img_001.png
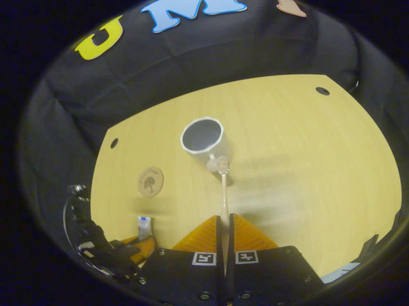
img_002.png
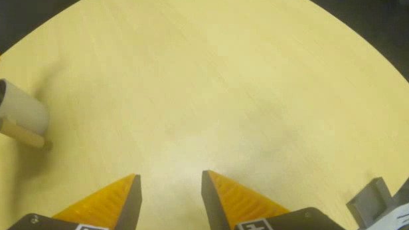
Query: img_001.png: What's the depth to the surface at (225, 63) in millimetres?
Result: I'd say 434 millimeters.
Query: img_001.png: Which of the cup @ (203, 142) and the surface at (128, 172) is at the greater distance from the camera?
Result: The surface at (128, 172), it's more distant.
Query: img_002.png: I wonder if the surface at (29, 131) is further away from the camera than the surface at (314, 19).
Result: no
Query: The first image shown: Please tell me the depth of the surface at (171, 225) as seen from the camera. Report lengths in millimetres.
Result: Around 277 millimeters.
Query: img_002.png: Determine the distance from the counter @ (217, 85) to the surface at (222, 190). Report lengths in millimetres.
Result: About 187 millimeters.
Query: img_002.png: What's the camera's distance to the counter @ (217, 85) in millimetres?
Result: About 288 millimeters from the camera.
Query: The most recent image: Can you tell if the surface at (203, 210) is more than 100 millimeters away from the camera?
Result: yes
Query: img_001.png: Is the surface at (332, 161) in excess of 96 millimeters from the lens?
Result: yes
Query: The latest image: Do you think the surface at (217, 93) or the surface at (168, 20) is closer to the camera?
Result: The surface at (217, 93) is closest.
